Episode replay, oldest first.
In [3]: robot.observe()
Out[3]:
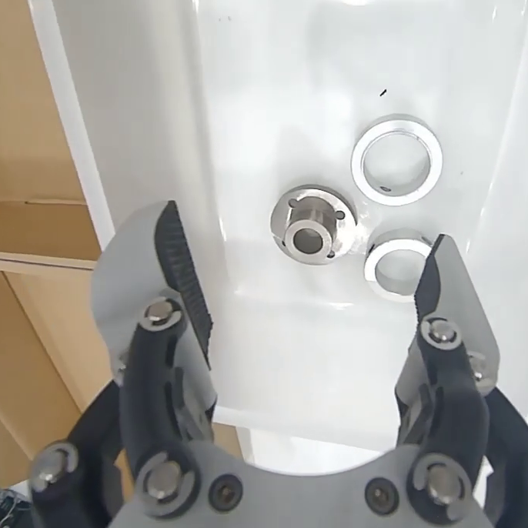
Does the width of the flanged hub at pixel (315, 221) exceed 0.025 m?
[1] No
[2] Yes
2
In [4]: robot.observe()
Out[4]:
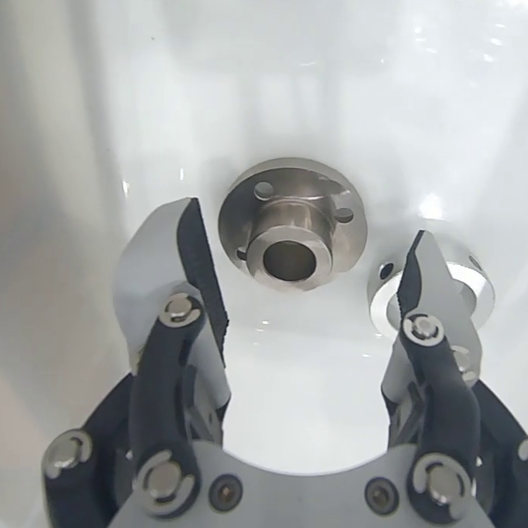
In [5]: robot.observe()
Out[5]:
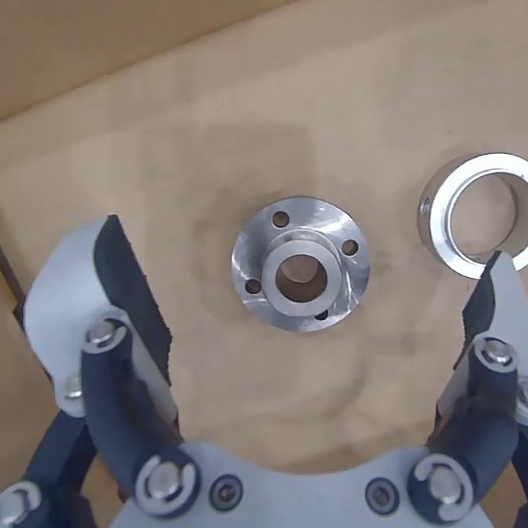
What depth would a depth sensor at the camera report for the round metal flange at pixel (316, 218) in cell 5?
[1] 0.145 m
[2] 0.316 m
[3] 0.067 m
1
